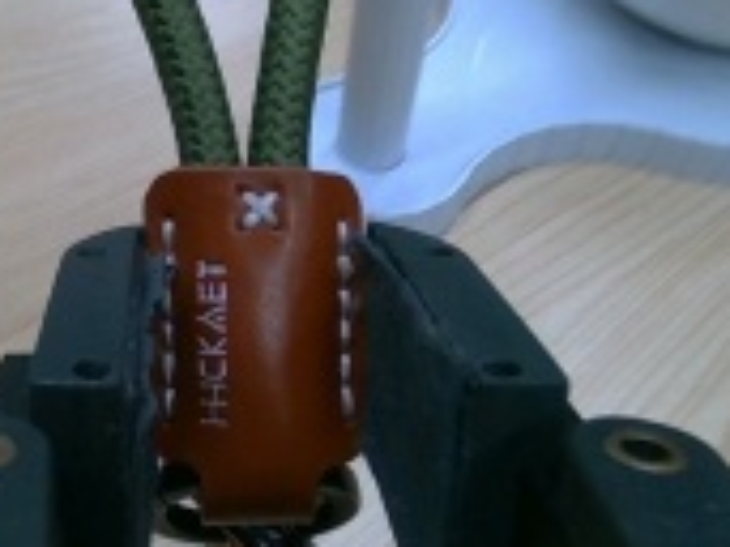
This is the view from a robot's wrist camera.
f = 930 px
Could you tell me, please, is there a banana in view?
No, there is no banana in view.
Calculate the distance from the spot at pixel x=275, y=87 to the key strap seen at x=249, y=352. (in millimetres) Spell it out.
Twenty-eight millimetres
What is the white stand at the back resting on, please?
A light wood-grain surface
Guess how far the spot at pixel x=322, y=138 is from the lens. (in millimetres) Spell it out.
Two hundred seventy-five millimetres
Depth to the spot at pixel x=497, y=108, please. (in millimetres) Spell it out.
Two hundred ninety-one millimetres
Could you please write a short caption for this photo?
Gripper holding a stitched leather strap
